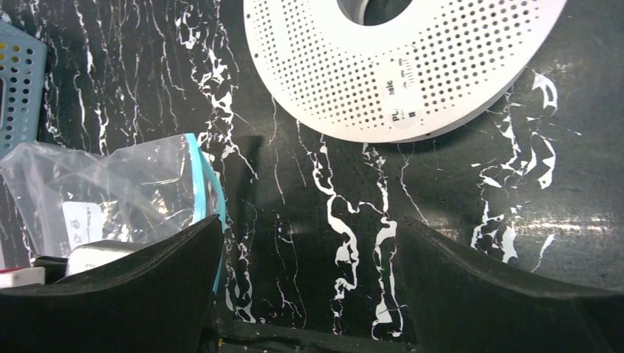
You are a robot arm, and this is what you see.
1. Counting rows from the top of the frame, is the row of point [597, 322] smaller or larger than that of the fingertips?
Larger.
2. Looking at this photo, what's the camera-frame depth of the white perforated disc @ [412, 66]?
0.187 metres.
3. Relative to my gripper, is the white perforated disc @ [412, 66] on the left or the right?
Right.
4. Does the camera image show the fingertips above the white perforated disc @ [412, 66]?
No.
